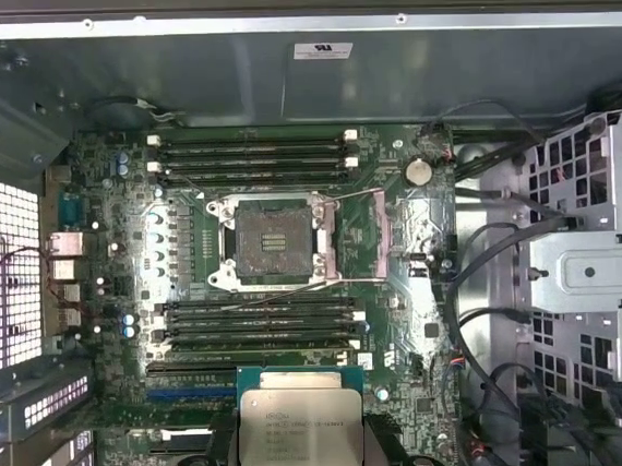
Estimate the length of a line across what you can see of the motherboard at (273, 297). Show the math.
True size ≈ 29.3 cm
Endpoints: (58, 301), (442, 295)
Apparent size = √((442 - 58)² + (301 - 295)²) = 384 px
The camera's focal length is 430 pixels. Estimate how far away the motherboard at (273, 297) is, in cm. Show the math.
Depth = focal length · true size / apparent size = 430 · 29.3 / 384 = 32.8 cm
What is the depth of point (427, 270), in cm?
33.8
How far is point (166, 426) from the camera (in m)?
0.272
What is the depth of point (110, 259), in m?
0.336
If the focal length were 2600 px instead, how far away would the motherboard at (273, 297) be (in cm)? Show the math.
Depth = focal length · true size / apparent size = 2600 · 29.3 / 384 = 198.4 cm
